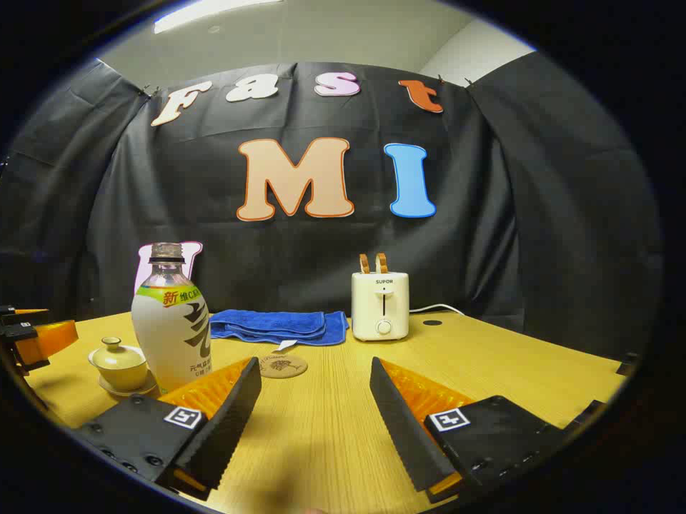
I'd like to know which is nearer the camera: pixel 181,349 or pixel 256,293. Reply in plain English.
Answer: That would be pixel 181,349.
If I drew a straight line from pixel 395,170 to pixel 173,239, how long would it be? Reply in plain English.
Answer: Best guess: 84.2 centimetres.
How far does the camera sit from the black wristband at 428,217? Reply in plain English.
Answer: I can't find the black wristband in this picture.
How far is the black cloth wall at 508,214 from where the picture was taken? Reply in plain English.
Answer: 67.3 centimetres, roughly.
